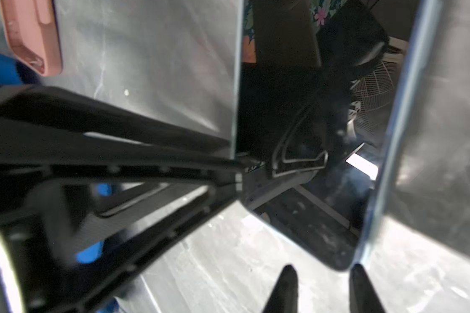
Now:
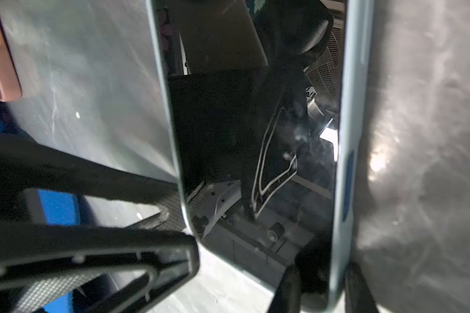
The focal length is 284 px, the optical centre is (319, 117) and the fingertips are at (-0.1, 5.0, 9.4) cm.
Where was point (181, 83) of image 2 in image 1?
[249, 67]
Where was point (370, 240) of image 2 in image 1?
[417, 204]
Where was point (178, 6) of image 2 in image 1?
out of view
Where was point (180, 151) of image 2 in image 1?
[238, 118]
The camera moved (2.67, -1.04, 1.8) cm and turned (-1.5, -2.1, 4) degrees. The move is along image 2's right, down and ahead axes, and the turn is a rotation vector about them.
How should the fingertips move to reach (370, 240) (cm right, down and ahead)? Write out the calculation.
Match in image 1: (417, 204)
Lens distortion: small
Corrected for the turn = (417, 204) rotated by (1.5, 2.1, -4) degrees = (434, 190)
Shift in x = 434 - 370 = 64 px
Pixels from centre = 434 - 319 = 115 px
Depth = (focal length * move right - pixels from centre * move ahead) / shift = (284 * 2.67 - 115 * 1.8) / 64 = (758.28 - 207) / 64 = 551.28 / 64 = 8.6 cm
Right of the camera ~ 1.6 cm
Down from the camera ~ 3.5 cm
From the fingertips = (right, down, depth) - fingertips = (1.6, 3.5, 8.6) - (-0.1, 5.0, 9.4) = (1.7, -1.5, -0.8) cm
Would the fingertips close on that exact spot? maybe
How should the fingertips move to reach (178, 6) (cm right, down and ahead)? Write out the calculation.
Match in image 1: out of view, so can't triangulate
Depth by eye ~ 8.5 cm
Right of the camera ~ -4.2 cm
Down from the camera ~ -3.1 cm
From the fingertips = (right, down, depth) - fingertips = (-4.2, -3.1, 8.5) - (-0.1, 5.0, 9.4) = (-4.1, -8.1, -0.9) cm
Would the fingertips close on that exact spot? no
